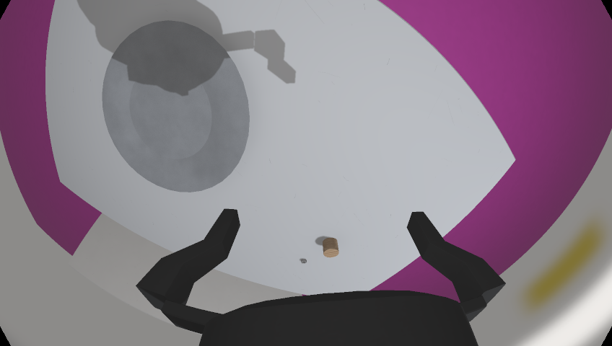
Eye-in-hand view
Which of the plate seen at <176, 107> or the cylinder seen at <330, 247> is the shorter distance from the camera?
[A] the cylinder
[B] the plate

[B] the plate

Give the depth of the point at <302, 73> relative to the camera.
[A] 42.0 cm
[B] 19.6 cm

[B] 19.6 cm

Tell me the distance from the viewpoint to the point at <447, 191>.
[A] 28.6 cm
[B] 7.5 cm
[C] 3.9 cm
[D] 14.7 cm

[A] 28.6 cm

